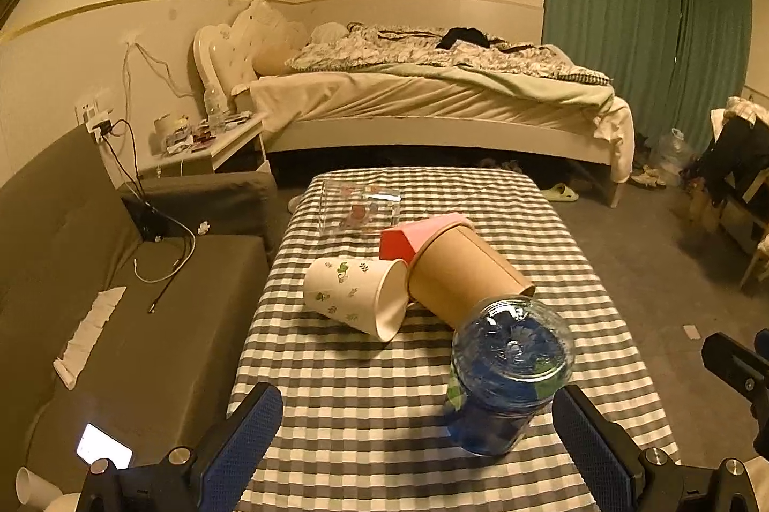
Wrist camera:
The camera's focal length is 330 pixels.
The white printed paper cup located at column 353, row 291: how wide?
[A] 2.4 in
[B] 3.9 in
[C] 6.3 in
A
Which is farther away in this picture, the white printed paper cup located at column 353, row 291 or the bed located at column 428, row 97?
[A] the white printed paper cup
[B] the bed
B
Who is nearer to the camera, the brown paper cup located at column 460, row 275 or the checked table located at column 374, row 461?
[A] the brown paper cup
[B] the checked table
B
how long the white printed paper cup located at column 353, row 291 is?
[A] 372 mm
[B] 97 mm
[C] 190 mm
B
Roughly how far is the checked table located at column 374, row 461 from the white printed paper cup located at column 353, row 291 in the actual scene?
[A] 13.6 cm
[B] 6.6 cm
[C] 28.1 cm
A
